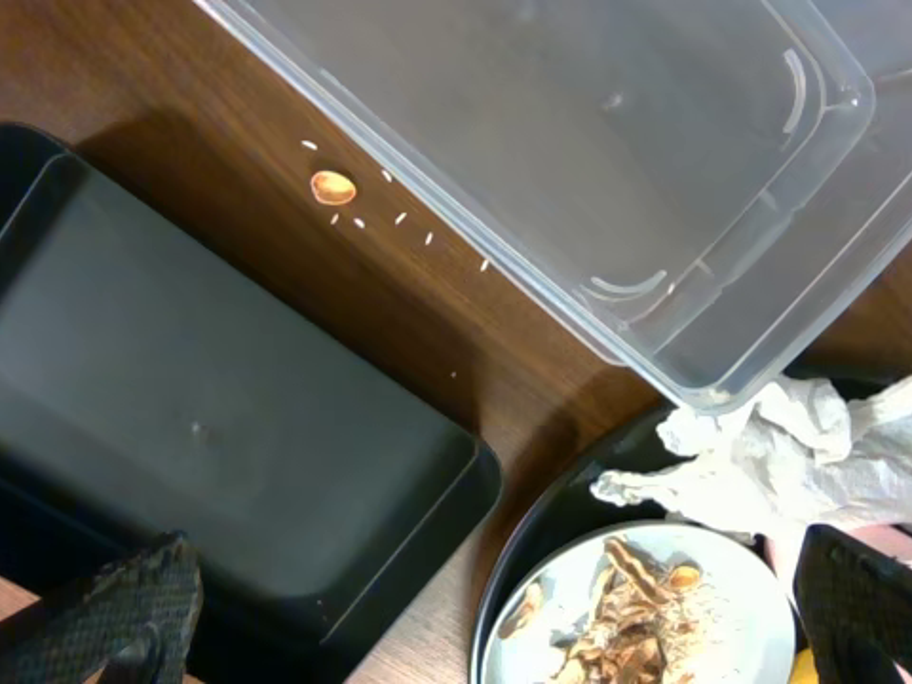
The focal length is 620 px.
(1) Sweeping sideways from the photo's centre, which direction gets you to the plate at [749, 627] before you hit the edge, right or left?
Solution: right
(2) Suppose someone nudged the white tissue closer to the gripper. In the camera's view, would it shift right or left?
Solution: left
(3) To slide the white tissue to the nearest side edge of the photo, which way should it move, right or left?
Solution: right
